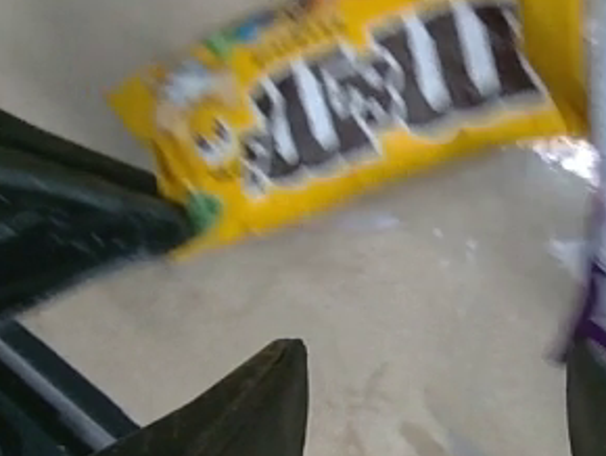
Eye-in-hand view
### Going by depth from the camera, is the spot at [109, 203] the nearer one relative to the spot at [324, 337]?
yes

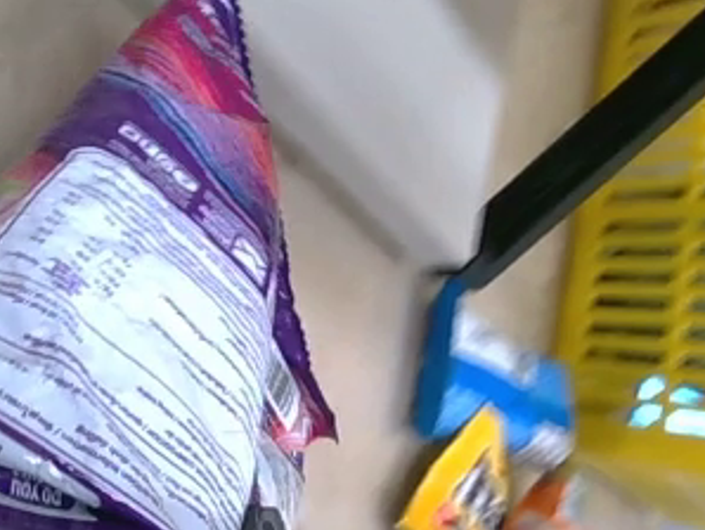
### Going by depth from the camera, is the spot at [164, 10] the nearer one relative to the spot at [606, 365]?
yes

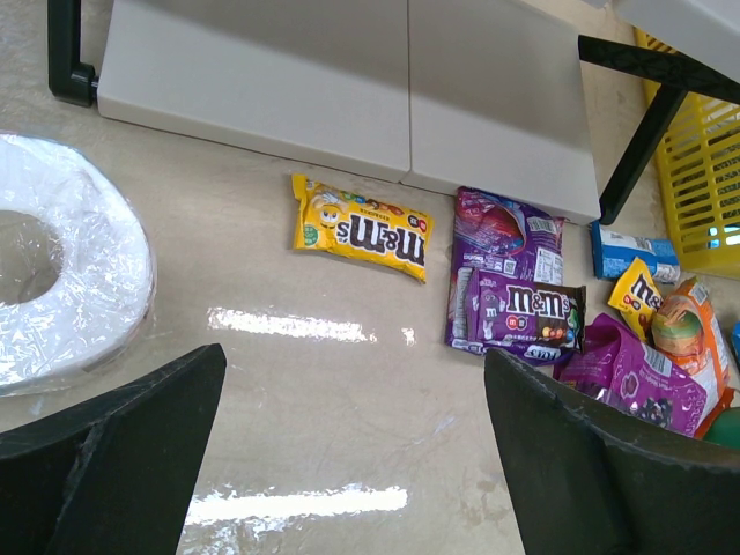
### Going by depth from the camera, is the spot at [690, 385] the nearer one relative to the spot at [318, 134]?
no

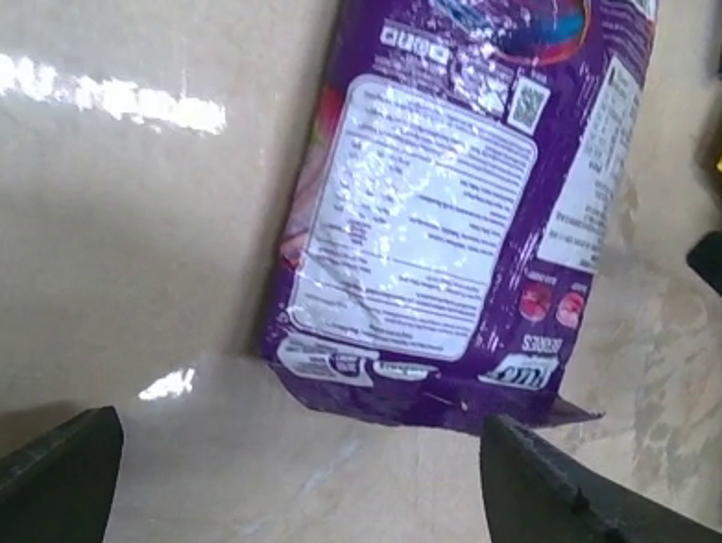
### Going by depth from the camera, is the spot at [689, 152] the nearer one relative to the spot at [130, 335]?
no

